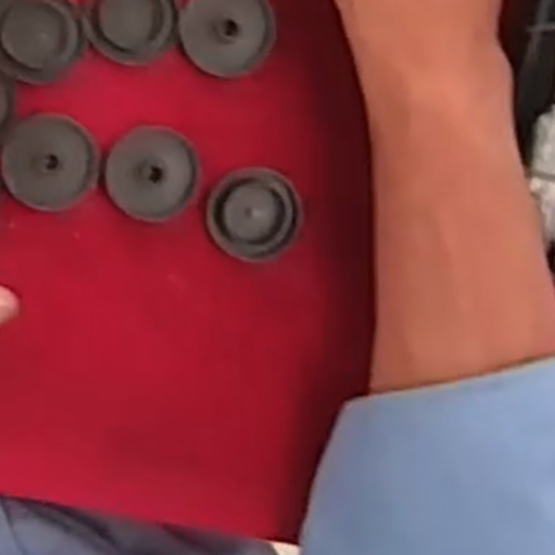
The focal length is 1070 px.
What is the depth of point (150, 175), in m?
0.378
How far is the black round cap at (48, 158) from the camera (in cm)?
37.4
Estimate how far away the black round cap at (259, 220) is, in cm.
38.3
